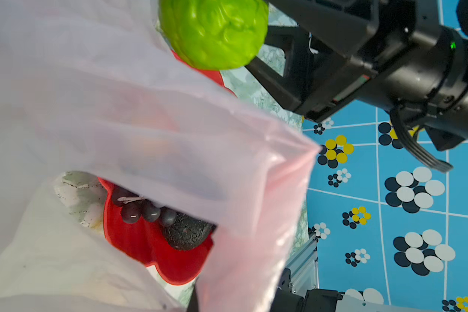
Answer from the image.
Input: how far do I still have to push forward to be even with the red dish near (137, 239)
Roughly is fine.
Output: roughly 13 centimeters
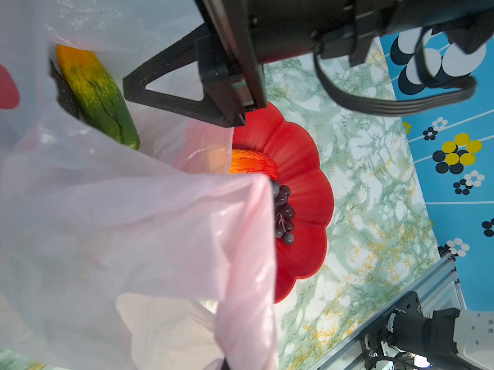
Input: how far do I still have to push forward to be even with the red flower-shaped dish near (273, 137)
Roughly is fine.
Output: roughly 31 centimeters
